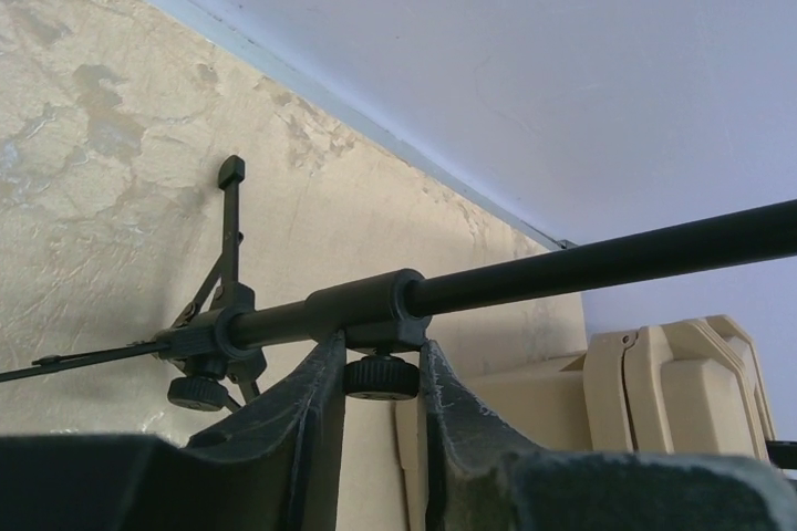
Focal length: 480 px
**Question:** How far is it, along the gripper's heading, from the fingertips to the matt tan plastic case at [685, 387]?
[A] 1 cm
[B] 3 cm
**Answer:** B

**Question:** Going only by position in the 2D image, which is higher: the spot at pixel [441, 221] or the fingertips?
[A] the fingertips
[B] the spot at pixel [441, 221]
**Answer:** B

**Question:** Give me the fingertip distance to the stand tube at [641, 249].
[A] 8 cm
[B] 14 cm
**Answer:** A

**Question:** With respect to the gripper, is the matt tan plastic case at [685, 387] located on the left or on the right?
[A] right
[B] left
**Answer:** A

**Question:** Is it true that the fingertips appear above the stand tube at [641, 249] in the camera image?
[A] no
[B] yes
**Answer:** A

